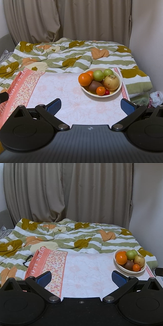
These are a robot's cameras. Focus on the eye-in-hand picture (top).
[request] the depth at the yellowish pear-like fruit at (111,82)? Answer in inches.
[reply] ~15.0 in
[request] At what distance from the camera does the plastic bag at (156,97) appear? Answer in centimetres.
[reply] ~62.9 cm
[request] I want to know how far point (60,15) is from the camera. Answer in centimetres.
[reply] ~114.2 cm
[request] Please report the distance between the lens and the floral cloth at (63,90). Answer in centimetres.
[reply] ~44.8 cm
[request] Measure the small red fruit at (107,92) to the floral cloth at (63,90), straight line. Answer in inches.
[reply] ~8.1 in
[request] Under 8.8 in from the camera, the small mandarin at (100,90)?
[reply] No
